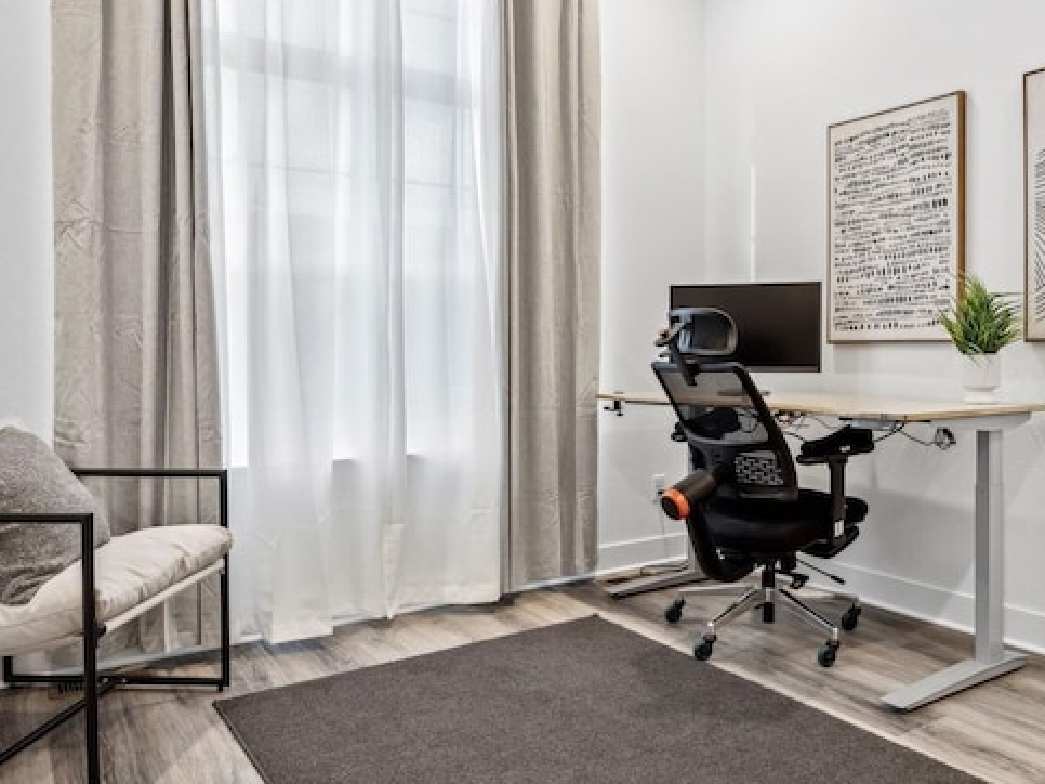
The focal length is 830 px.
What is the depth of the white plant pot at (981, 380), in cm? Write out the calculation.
Endpoints: (981, 353), (981, 402)
Real size ≈ 16.5 cm
Size in pixels = 402 - 353 = 49 px
Depth = focal length · real size / size in pixels = 830 · 16.5 / 49 = 279.5 cm
